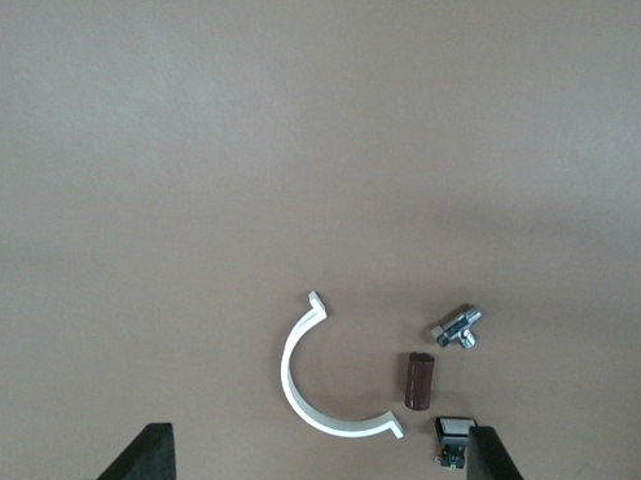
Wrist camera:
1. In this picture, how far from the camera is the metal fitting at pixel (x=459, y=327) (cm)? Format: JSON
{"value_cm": 54.7}
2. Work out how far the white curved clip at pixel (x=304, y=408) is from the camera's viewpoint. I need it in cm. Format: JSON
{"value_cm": 57.5}
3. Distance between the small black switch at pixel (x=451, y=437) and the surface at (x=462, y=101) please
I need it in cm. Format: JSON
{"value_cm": 37.6}
